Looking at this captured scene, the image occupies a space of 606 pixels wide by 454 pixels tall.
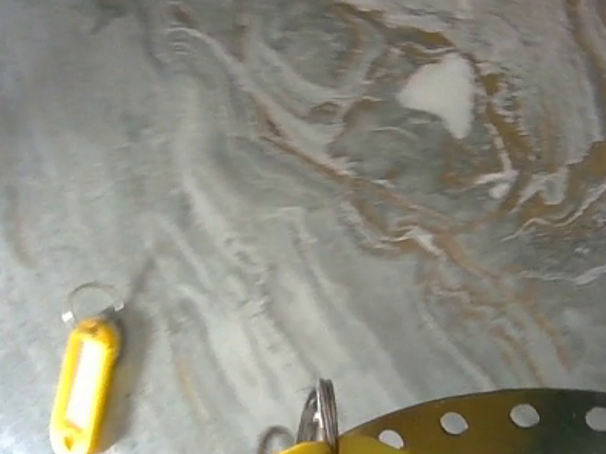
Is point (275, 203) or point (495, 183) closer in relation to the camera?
point (495, 183)

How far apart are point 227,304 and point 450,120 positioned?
8.2cm

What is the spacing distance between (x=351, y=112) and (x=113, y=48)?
99 millimetres

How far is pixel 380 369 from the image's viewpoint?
0.153 metres

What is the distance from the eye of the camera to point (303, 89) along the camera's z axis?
17.2 centimetres

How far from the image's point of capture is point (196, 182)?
19.0 centimetres

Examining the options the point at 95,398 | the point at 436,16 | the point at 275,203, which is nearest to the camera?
the point at 436,16

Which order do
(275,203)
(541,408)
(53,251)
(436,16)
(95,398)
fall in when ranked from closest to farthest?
(541,408) < (436,16) < (275,203) < (95,398) < (53,251)

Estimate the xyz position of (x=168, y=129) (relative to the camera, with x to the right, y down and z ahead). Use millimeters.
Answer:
(-43, -31, 197)

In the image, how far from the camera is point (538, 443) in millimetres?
127

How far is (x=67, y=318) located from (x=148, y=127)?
7.0 centimetres

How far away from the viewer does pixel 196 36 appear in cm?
19.5

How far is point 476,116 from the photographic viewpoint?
146mm

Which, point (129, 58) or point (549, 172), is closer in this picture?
point (549, 172)

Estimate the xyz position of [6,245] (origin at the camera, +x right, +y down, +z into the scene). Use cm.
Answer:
(-11.3, 0.7, 23.5)

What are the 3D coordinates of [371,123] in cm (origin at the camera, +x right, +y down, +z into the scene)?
(1.8, -2.7, 16.0)

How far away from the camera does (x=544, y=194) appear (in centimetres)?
13.6

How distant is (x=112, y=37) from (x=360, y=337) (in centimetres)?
13.8

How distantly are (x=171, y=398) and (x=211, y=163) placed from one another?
74mm

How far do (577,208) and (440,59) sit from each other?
50 mm

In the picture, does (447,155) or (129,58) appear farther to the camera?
(129,58)

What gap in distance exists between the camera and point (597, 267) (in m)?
0.129

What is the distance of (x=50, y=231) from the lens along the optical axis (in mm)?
223
